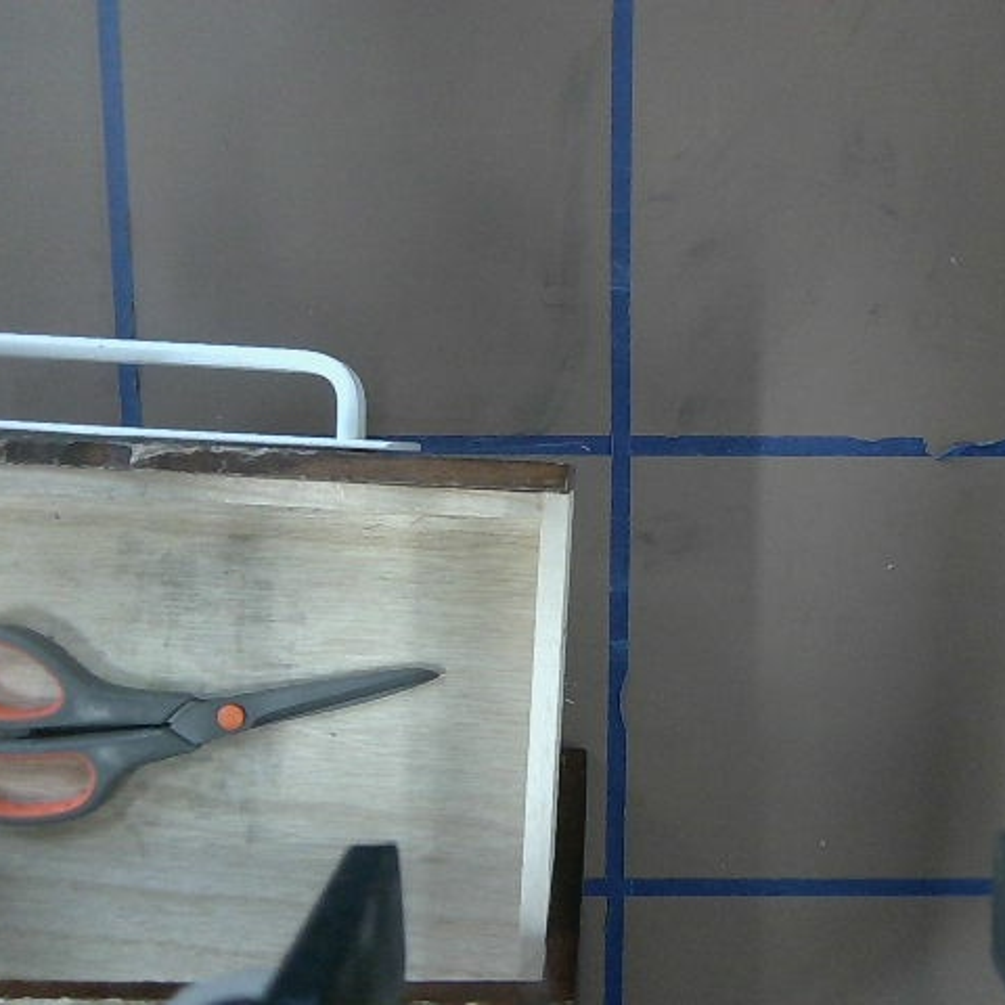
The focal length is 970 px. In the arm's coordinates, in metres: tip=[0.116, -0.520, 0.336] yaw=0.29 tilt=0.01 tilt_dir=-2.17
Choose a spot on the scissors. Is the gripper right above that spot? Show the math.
Scissors: pixel (80, 731)
Spot straight below the gripper: (647, 552)
Offset right in the picture ≈ -0.218 m
Offset up in the picture ≈ -0.044 m
Picture right, in the arm's axes = (cos(yaw), sin(yaw)) = (cos(0.29), sin(0.29)) = (0.958, 0.286)
Picture up, in the arm's axes = (-sin(yaw), cos(yaw)) = (-0.286, 0.958)
Move = offset right × picture right + offset up × picture up = -0.218 × (0.958, 0.286) + (-0.044) × (-0.286, 0.958) = (-0.196, -0.104) m
Target = tip + move = (0.116, -0.520) + (-0.196, -0.104) = (-0.080, -0.624) m
Distance to move = √((-0.196)² + (-0.104)²) = 0.222 m
Lined up (within 0.02 m)? 0.222 ≥ 0.02, so no
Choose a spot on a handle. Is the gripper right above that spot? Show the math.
Handle: pixel (1, 779)
Spot straight below the gripper: (647, 552)
Offset right in the picture ≈ -0.250 m
Offset up in the picture ≈ -0.062 m
Picture right, in the arm's axes = (cos(yaw), sin(yaw)) = (cos(0.29), sin(0.29)) = (0.958, 0.286)
Picture up, in the arm's axes = (-sin(yaw), cos(yaw)) = (-0.286, 0.958)
Move = offset right × picture right + offset up × picture up = -0.250 × (0.958, 0.286) + (-0.062) × (-0.286, 0.958) = (-0.222, -0.131) m
Target = tip + move = (0.116, -0.520) + (-0.222, -0.131) = (-0.106, -0.651) m
Distance to move = √((-0.222)² + (-0.131)²) = 0.258 m
Lined up (within 0.02 m)? 0.258 ≥ 0.02, so no
